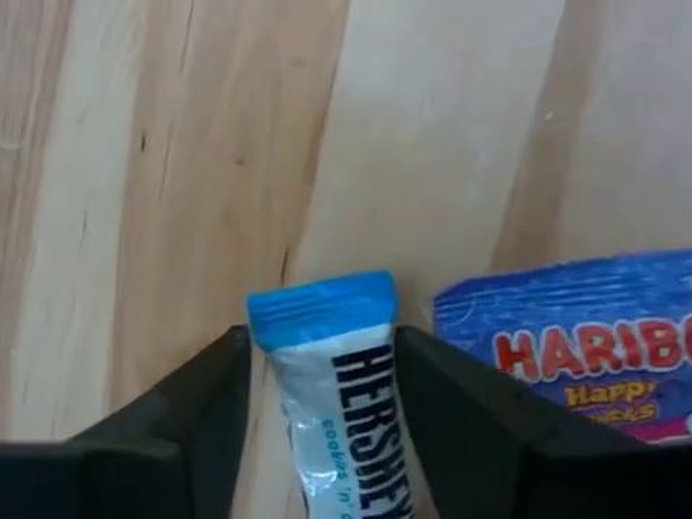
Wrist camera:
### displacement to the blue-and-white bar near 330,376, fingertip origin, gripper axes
right 0 mm, down 0 mm, back 13 mm

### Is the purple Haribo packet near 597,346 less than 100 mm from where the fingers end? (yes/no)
yes

